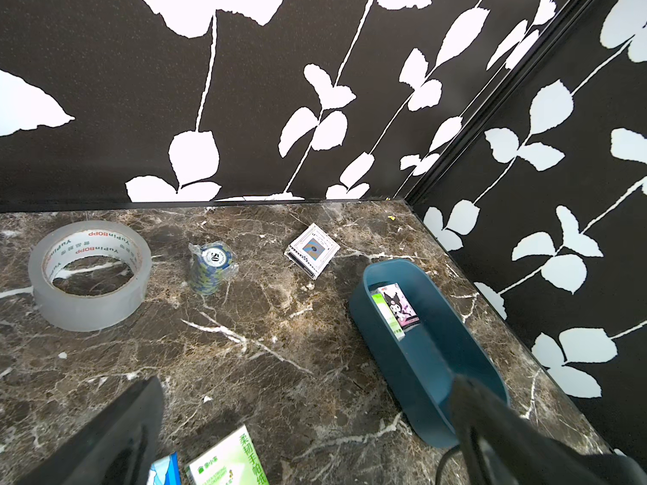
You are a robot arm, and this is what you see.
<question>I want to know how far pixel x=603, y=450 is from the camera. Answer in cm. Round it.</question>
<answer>57 cm</answer>
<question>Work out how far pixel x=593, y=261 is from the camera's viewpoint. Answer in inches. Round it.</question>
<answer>25 in</answer>
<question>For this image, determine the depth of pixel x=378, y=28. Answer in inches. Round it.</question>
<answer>16 in</answer>
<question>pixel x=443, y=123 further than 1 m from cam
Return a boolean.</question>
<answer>False</answer>
